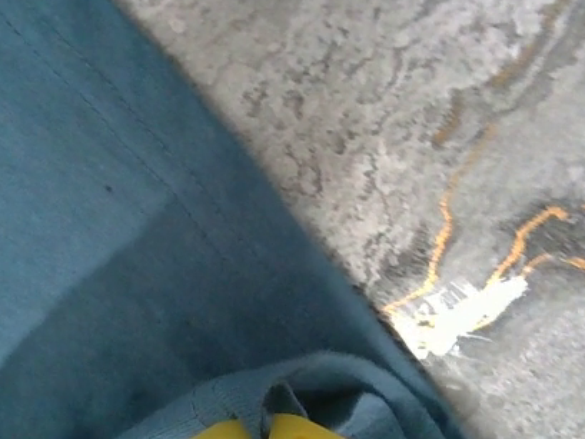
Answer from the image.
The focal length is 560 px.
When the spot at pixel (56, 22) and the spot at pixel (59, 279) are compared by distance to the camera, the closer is the spot at pixel (56, 22).
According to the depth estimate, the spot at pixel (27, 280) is 5.3 inches from the camera.
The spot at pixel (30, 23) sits 4.3 inches from the camera.
